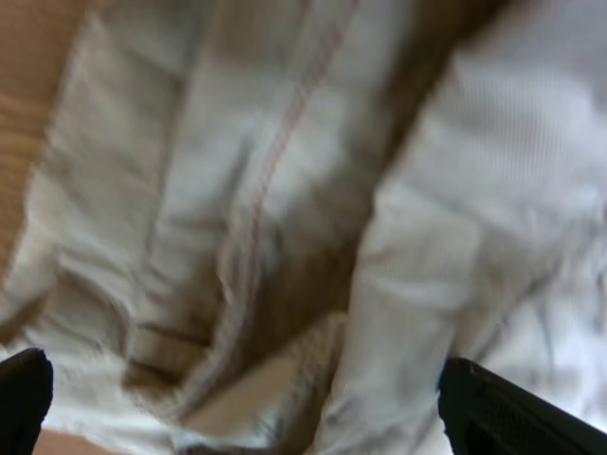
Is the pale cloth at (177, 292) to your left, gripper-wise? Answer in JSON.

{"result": true}

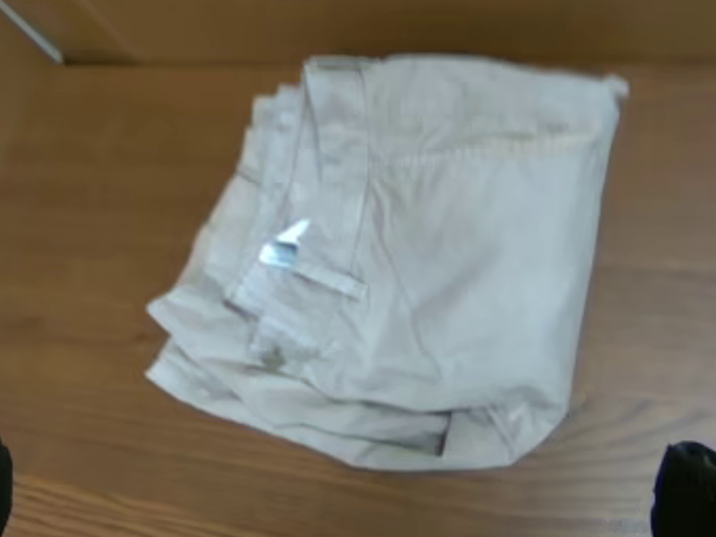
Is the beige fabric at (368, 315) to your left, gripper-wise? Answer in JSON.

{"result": false}

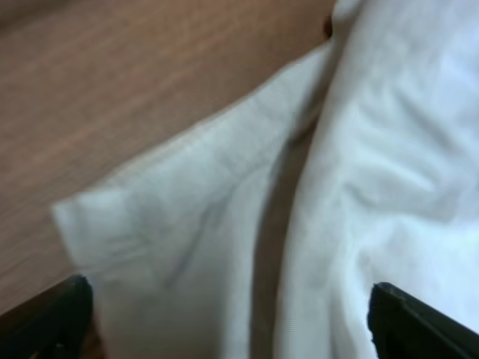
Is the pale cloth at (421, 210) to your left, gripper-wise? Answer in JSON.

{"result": false}

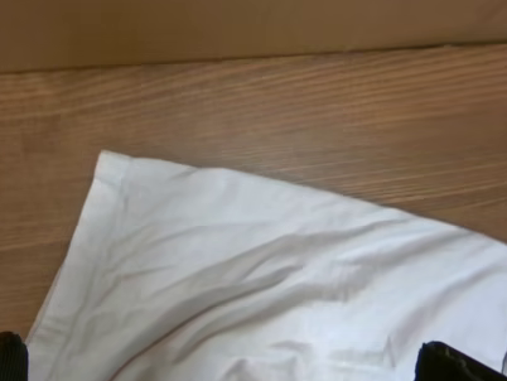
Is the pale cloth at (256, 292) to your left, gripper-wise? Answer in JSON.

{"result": false}

